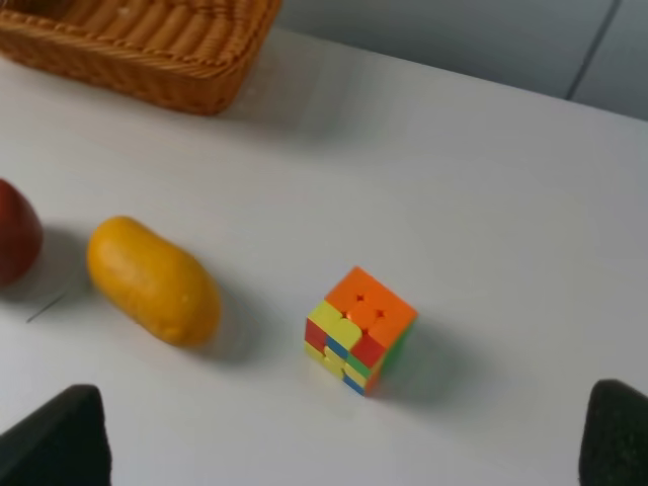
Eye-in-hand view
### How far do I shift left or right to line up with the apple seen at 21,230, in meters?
left: 0.202 m

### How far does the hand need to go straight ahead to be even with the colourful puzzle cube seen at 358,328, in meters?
0.247 m

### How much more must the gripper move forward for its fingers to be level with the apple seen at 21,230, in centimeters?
30.6 cm

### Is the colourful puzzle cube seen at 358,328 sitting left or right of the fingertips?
right

